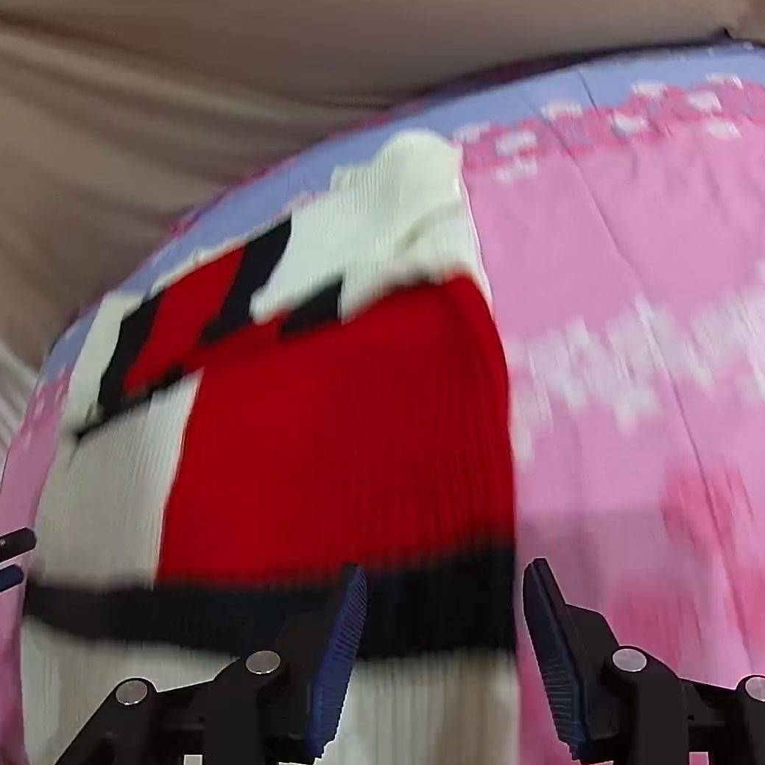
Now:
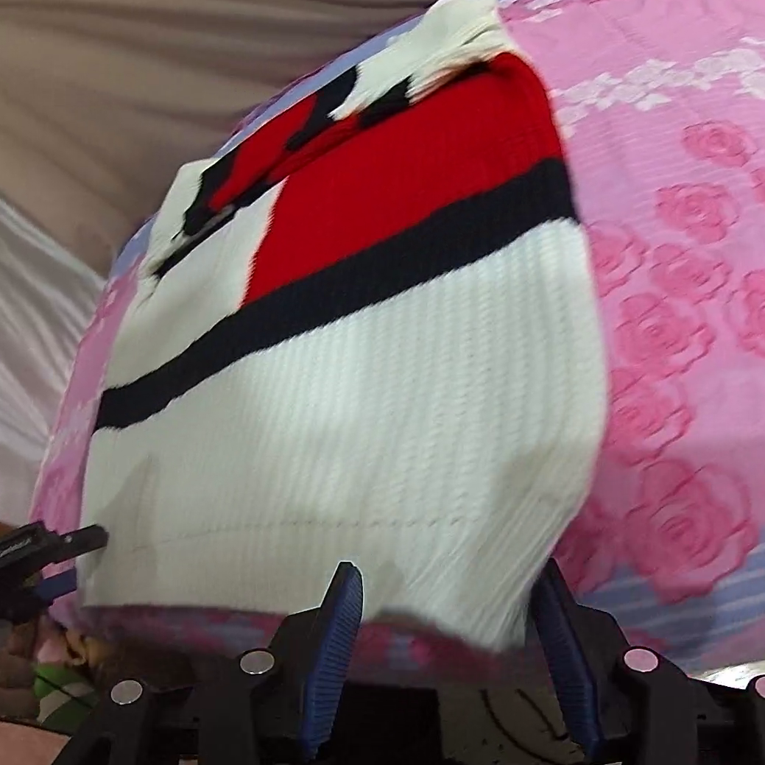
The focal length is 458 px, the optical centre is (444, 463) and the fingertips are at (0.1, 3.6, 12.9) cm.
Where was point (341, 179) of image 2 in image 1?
[255, 427]
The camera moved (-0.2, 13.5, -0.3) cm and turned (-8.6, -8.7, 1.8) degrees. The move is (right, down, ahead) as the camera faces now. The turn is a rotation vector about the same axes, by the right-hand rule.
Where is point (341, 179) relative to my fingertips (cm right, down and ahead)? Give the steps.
In image 1: (255, 427)
Lens distortion: too large to triangulate
Depth by eye ~ 25.7 cm
Right of the camera ~ -6.9 cm
Down from the camera ~ -18.9 cm
From the fingertips = (right, down, depth) - fingertips = (-6.9, -18.9, 25.7) - (0.1, 3.6, 12.9) = (-7.0, -22.5, 12.8) cm
Between the fingers? no
